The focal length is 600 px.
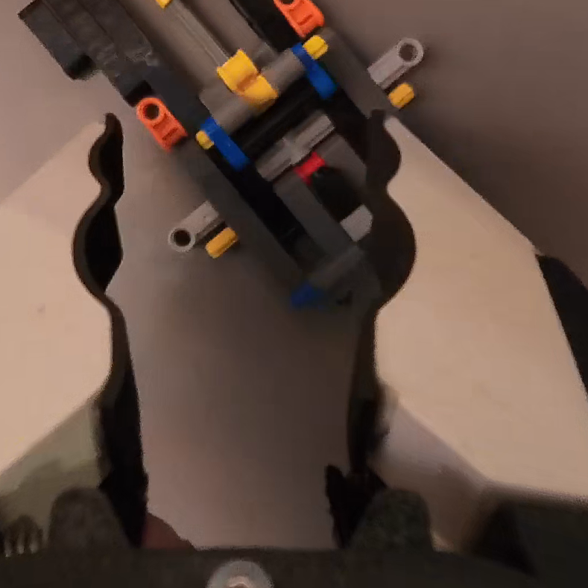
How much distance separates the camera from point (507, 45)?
171mm

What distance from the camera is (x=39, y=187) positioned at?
0.332 feet

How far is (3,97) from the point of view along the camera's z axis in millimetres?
155

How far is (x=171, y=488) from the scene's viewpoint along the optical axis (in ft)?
0.61

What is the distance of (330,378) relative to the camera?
0.18m

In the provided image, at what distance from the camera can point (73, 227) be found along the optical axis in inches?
3.67
